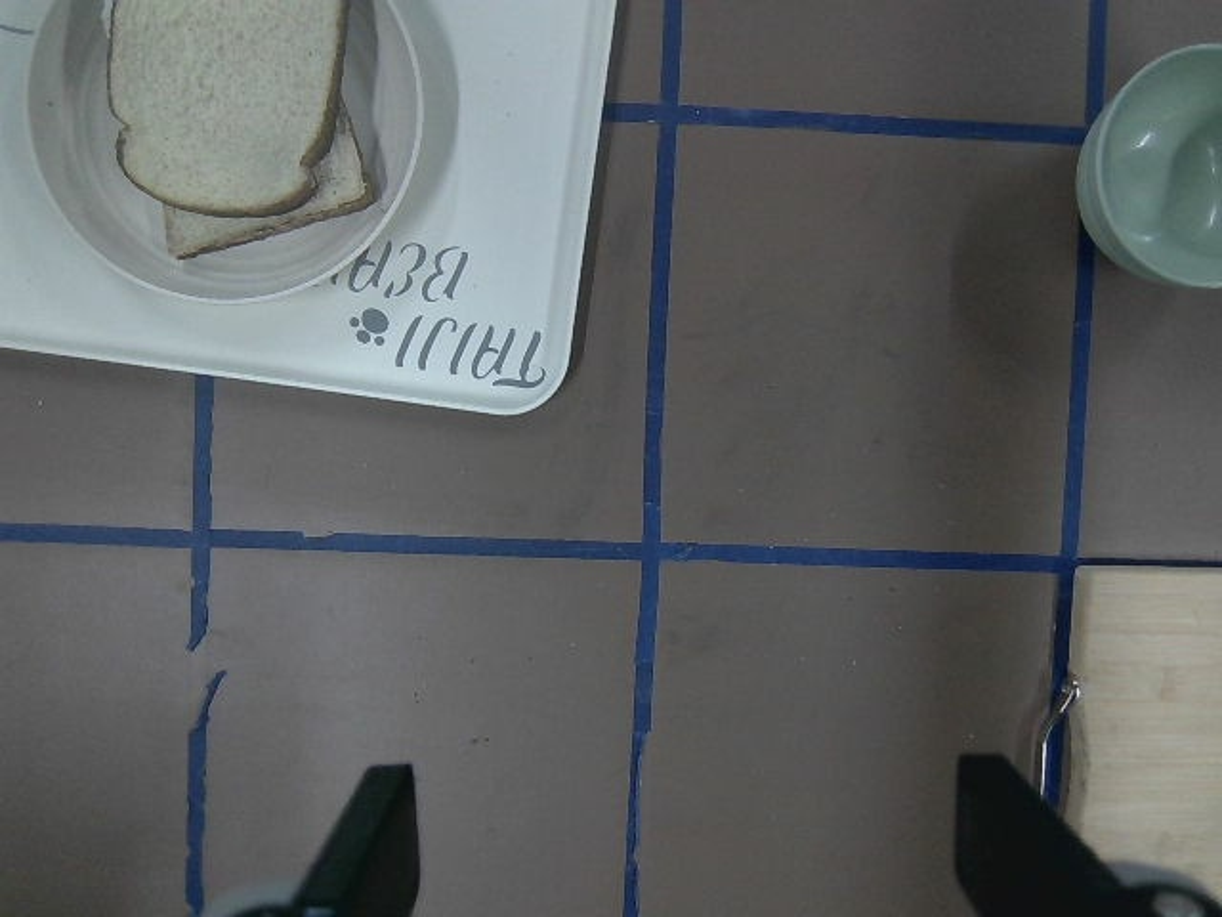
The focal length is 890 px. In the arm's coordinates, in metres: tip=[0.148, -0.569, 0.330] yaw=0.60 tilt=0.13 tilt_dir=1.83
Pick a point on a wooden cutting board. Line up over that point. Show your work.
Wooden cutting board: pixel (1148, 621)
Where the gripper would land: (614, 571)
Error right in the picture ≈ 0.290 m
Error up in the picture ≈ -0.033 m
Picture right, in the arm's axes = (cos(yaw), sin(yaw)) = (cos(0.60), sin(0.60)) = (0.825, 0.565)
Picture up, in the arm's axes = (-sin(yaw), cos(yaw)) = (-0.565, 0.825)
Move = error right * picture right + error up * picture up = 0.290 * (0.825, 0.565) + (-0.033) * (-0.565, 0.825) = (0.258, 0.137) m
Target = tip + move = (0.148, -0.569) + (0.258, 0.137) = (0.406, -0.432) m
Length of the move = sqrt(0.258^2 + 0.137^2) = 0.292 m
Lined up already (within 0.02 m)? 0.292 >= 0.02, so no
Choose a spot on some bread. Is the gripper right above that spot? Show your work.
Bread: pixel (222, 85)
Where the gripper would land: (614, 571)
Error right in the picture ≈ -0.184 m
Error up in the picture ≈ 0.245 m
Picture right, in the arm's axes = (cos(yaw), sin(yaw)) = (cos(0.60), sin(0.60)) = (0.825, 0.565)
Picture up, in the arm's axes = (-sin(yaw), cos(yaw)) = (-0.565, 0.825)
Move = error right * picture right + error up * picture up = -0.184 * (0.825, 0.565) + 0.245 * (-0.565, 0.825) = (-0.290, 0.098) m
Target = tip + move = (0.148, -0.569) + (-0.290, 0.098) = (-0.142, -0.471) m
Length of the move = sqrt((-0.290)^2 + 0.098^2) = 0.306 m
Lined up (within 0.02 m)? 0.306 >= 0.02, so no
